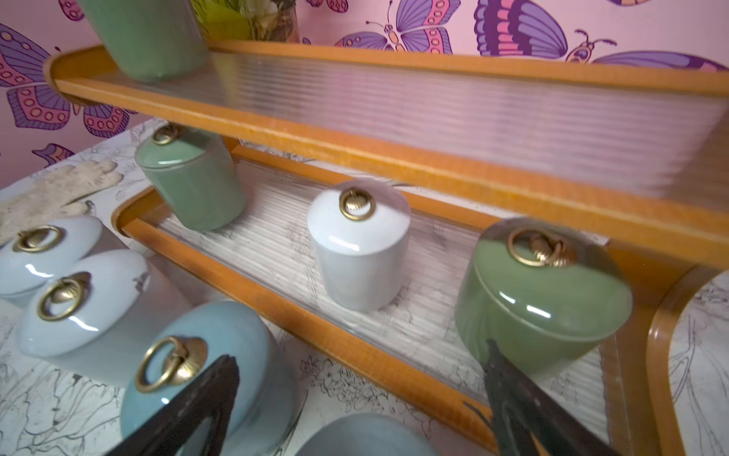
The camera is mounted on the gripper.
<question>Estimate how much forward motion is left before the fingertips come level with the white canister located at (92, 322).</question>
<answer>about 52 millimetres</answer>
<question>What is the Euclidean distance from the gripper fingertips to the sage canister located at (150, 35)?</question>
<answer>about 270 millimetres</answer>
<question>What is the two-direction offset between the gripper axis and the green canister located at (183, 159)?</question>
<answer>left: 165 millimetres; up: 32 millimetres</answer>
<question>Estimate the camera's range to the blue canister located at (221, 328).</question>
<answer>about 145 millimetres</answer>
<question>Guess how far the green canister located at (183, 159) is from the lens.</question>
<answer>about 238 millimetres</answer>
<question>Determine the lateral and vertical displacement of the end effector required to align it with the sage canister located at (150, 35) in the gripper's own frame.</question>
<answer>left: 164 millimetres; up: 122 millimetres</answer>
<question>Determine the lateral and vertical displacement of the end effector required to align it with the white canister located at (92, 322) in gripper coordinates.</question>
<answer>left: 165 millimetres; down: 33 millimetres</answer>
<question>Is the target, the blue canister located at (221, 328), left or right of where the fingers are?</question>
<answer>left</answer>
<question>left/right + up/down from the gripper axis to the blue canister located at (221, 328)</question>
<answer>left: 79 millimetres; down: 27 millimetres</answer>
